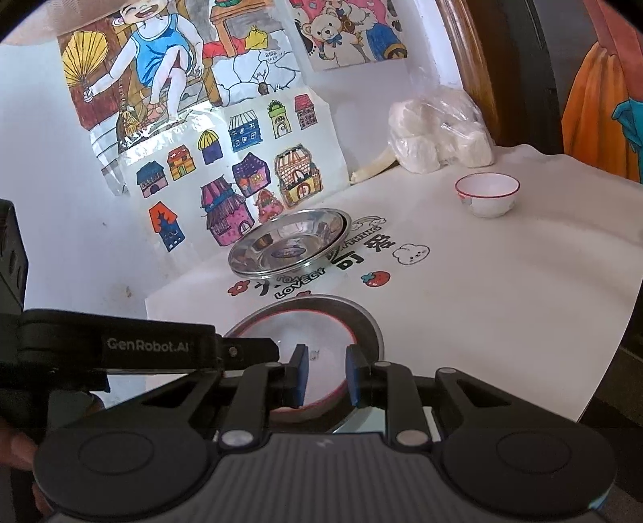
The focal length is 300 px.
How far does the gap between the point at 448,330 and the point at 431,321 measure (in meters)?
0.02

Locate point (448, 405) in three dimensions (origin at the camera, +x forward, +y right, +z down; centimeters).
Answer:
(7.1, 3.4, 3.4)

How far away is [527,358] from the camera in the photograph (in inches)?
6.76

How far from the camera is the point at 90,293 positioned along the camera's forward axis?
1.286 feet

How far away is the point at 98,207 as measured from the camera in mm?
358

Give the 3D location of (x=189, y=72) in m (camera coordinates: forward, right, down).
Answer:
(0.349, -0.213, -0.326)

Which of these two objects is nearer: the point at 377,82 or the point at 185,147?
the point at 185,147

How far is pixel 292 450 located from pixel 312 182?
20.40 inches

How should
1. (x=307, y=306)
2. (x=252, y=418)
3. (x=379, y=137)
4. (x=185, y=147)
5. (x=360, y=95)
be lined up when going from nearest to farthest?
(x=252, y=418)
(x=307, y=306)
(x=185, y=147)
(x=360, y=95)
(x=379, y=137)

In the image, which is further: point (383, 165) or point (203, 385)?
point (383, 165)

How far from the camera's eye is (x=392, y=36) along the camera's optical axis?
1.567 ft

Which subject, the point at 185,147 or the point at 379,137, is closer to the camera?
the point at 185,147

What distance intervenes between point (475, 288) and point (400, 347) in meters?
0.09

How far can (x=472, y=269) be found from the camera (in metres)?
0.27

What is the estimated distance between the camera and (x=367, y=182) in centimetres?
54.4

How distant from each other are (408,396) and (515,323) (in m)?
0.18

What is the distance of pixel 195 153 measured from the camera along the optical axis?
1.347 ft

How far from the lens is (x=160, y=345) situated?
100mm

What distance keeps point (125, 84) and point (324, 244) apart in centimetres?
40.1

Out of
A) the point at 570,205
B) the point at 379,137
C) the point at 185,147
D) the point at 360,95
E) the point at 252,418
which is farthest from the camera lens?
the point at 379,137

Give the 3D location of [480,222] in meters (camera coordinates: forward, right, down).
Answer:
(0.327, 0.191, -0.070)

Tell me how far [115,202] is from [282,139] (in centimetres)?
29.9

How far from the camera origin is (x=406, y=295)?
0.27m
